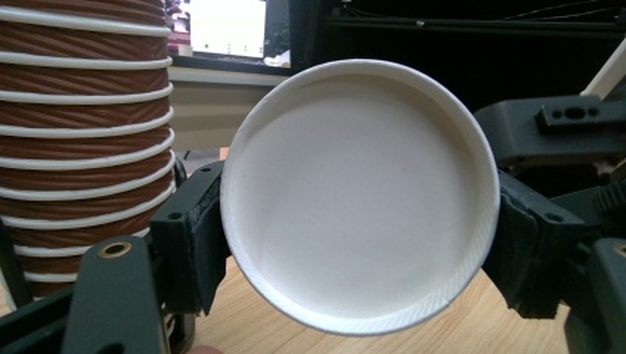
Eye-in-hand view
Let me know whether the spot at pixel (232, 309) is farther from the camera than 10 cm.
(1) No
(2) Yes
(2)
Let me know whether the spot at pixel (192, 126) is farther from the camera than 67 cm.
(1) No
(2) Yes
(2)
Let me know whether the spot at pixel (427, 314) is farther from the camera than 3 cm.
(1) Yes
(2) No
(1)
